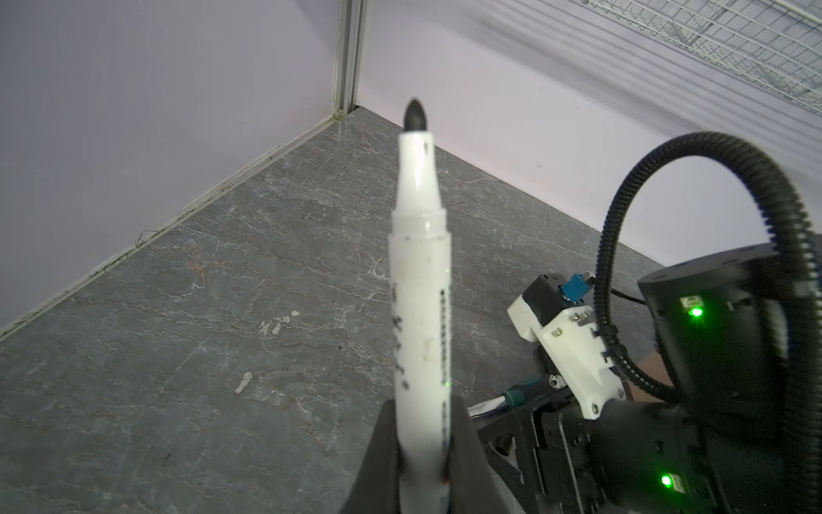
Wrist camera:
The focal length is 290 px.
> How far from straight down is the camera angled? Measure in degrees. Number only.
41
